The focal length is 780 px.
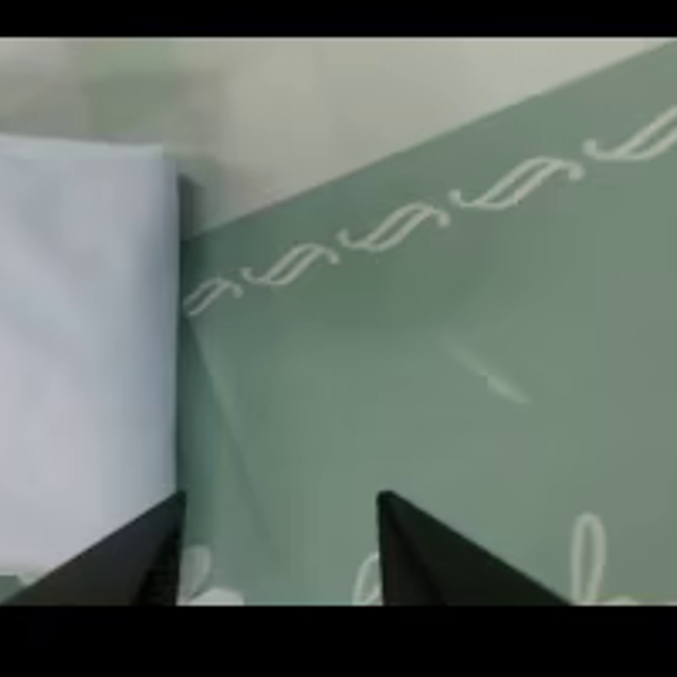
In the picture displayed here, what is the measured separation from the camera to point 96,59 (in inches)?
10.55

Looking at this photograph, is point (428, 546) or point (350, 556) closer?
point (428, 546)

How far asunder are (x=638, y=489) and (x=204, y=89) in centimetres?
17.8

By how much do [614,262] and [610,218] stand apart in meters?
0.011

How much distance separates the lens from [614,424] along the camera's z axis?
0.214 metres

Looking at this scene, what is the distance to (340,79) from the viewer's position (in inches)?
9.28

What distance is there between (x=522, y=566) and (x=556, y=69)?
13.9 cm

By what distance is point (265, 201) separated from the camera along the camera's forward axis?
0.252 metres

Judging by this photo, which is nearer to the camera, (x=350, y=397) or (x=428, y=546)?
(x=428, y=546)

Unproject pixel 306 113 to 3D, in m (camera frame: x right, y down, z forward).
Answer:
(-0.010, -0.070, 0.242)

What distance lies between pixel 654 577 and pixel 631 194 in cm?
10.1

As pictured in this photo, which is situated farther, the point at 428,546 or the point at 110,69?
the point at 110,69

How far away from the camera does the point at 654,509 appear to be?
21.2 cm

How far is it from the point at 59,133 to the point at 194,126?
0.190ft

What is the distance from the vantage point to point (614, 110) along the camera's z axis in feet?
0.683

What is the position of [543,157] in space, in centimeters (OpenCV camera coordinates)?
(5.5, -4.9, 21.6)

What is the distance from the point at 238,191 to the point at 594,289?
4.50 inches

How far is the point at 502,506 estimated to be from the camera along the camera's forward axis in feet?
0.750

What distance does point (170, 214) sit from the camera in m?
0.256

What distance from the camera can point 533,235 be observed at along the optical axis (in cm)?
21.8

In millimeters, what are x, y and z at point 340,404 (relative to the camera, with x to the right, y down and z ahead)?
(0, 21, 246)
